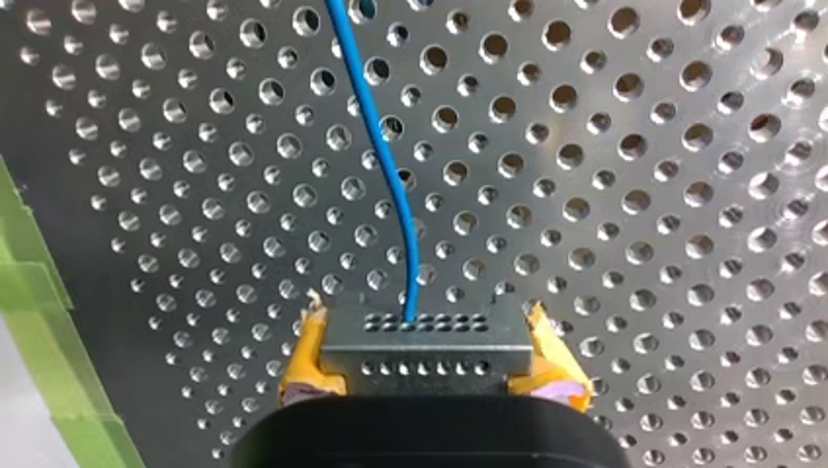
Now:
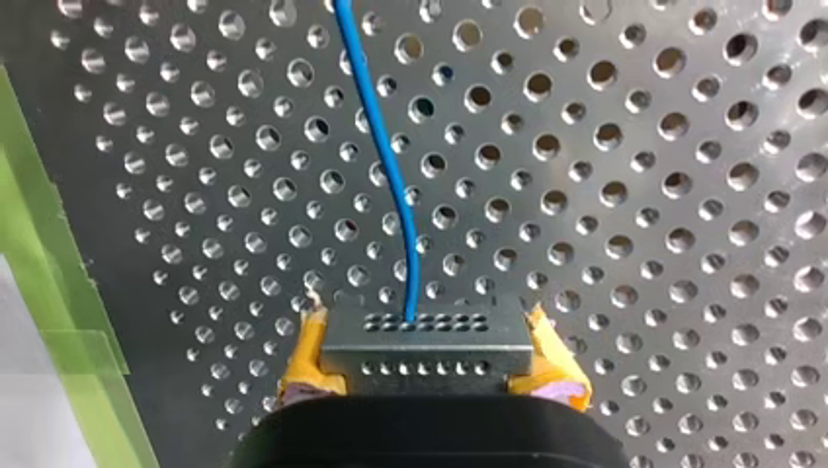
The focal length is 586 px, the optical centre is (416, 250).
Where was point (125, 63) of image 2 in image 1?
out of view
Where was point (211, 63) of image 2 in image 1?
out of view
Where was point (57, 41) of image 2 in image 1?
out of view
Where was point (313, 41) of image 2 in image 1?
out of view
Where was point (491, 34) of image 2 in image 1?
out of view
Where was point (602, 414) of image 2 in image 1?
hidden
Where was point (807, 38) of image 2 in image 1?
out of view
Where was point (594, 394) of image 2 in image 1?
hidden
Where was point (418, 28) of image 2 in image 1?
out of view
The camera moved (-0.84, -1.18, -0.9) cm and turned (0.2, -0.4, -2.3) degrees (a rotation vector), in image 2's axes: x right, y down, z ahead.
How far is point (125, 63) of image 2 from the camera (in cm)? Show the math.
Match in image 1: out of view, so can't triangulate
Depth ≈ 22.0 cm
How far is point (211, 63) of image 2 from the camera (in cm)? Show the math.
Match in image 1: out of view, so can't triangulate
Depth ≈ 21.4 cm
